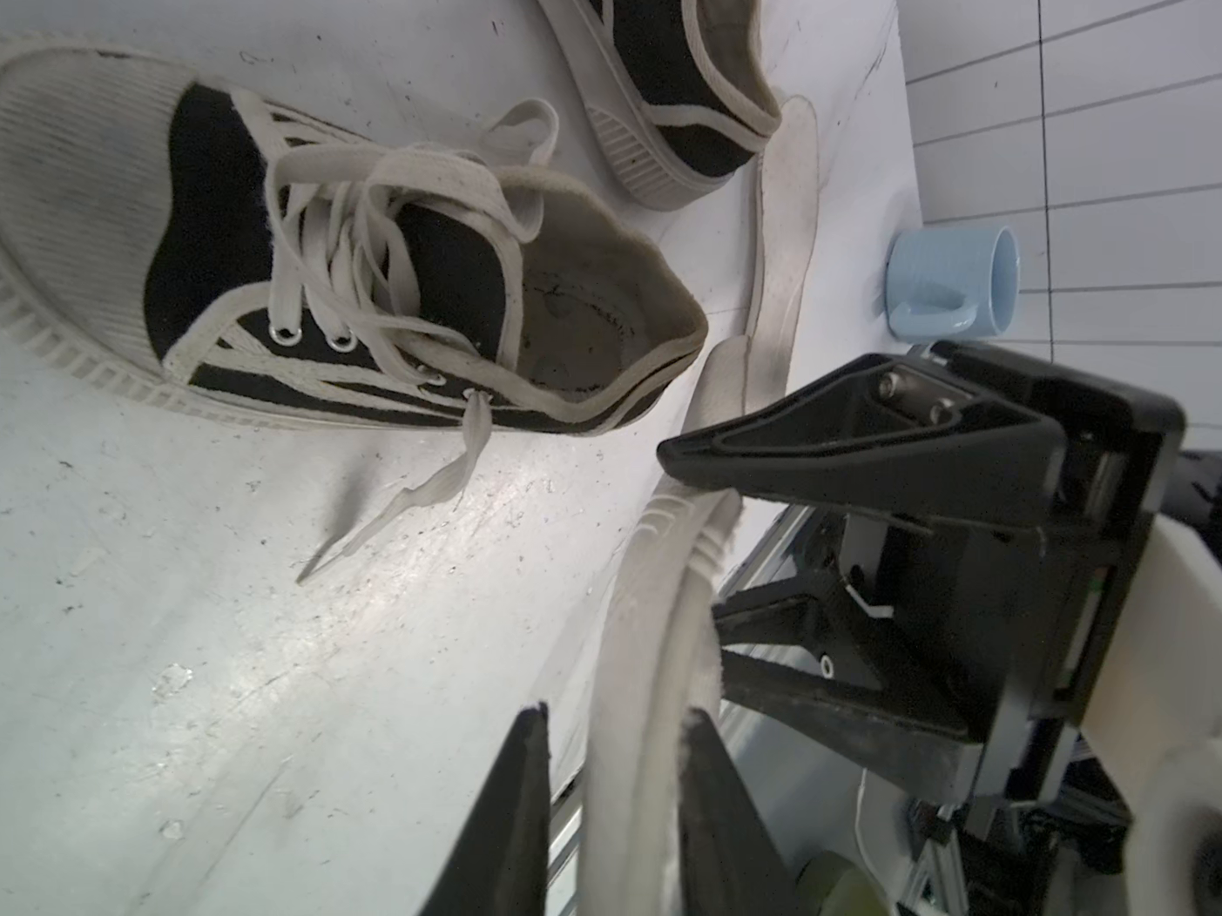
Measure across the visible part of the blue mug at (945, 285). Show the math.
Actual size ≈ 11.5 cm
Endpoints: (885, 285), (1017, 285)
Apparent size = 1017 − 885 = 132 px
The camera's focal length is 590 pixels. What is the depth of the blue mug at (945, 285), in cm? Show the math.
Distance = focal length × actual size ÷ apparent size = 590 × 11.5 ÷ 132 = 51.4 cm
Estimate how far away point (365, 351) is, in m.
0.175
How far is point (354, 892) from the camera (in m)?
0.245
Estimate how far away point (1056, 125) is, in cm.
52.7
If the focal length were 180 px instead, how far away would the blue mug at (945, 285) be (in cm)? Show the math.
Distance = focal length × actual size ÷ apparent size = 180 × 11.5 ÷ 132 = 15.7 cm
